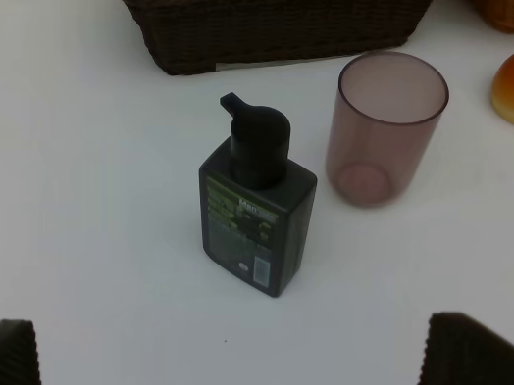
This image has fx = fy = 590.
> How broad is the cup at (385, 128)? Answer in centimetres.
6.5 cm
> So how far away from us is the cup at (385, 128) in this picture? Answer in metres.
0.362 m
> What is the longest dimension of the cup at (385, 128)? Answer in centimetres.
11.1 cm
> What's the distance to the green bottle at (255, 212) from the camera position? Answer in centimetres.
33.2 cm
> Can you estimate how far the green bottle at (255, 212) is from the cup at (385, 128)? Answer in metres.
0.099 m
